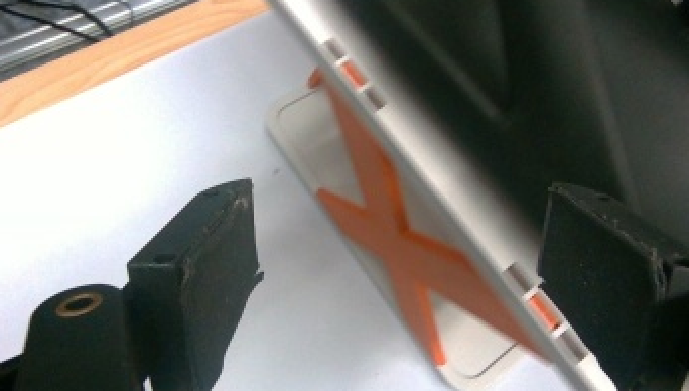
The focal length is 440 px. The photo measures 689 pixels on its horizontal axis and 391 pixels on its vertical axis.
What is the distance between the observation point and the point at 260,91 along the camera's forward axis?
0.365 metres

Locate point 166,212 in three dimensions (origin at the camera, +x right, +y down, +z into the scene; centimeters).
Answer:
(-13.0, 1.3, 32.4)

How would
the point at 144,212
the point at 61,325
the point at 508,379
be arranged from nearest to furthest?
1. the point at 61,325
2. the point at 508,379
3. the point at 144,212

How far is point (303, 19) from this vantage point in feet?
0.569

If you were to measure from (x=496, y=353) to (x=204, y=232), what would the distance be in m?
0.272

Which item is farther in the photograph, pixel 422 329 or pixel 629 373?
pixel 422 329

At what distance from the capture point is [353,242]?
0.315 metres

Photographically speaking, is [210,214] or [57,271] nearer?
[210,214]

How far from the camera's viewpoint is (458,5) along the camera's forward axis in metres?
0.154

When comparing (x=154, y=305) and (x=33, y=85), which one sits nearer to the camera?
(x=154, y=305)

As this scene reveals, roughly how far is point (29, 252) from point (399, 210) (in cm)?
26.7

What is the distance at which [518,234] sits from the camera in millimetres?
146

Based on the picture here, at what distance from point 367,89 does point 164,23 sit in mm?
318

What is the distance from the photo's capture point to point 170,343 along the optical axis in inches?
2.76

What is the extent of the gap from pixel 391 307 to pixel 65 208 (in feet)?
0.803

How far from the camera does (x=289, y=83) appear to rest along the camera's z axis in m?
0.369

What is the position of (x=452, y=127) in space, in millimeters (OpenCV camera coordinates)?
(38, -24, 154)

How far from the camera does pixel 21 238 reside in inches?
12.25

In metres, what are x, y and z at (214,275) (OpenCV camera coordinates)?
(-0.023, 0.014, 0.079)

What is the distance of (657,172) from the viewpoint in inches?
5.63

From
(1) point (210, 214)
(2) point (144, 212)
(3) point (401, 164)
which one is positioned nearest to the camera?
(1) point (210, 214)

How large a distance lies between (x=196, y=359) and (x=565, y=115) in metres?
0.126

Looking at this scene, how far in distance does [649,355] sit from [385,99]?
0.117 meters
